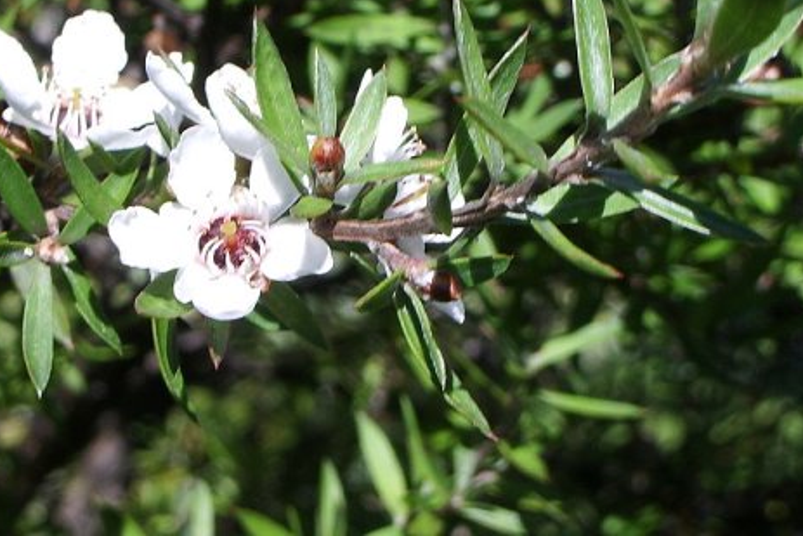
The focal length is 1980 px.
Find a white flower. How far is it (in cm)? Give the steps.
Position in the image: (221, 229)
Endpoints: (115, 214), (332, 262)
Size in the image = √((332 − 115)² + (262 − 214)²) = 222 px
Real size ≈ 1.4 cm
Distance = focal length × real size / size in the image = 1980 × 1.4 / 222 = 12.5 cm
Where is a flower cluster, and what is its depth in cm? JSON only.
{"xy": [203, 163], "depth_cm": 12.7}
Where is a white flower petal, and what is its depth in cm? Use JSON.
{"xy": [231, 113], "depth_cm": 12.6}
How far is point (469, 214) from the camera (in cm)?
12.6
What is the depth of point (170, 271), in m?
0.129
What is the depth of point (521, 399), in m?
0.200
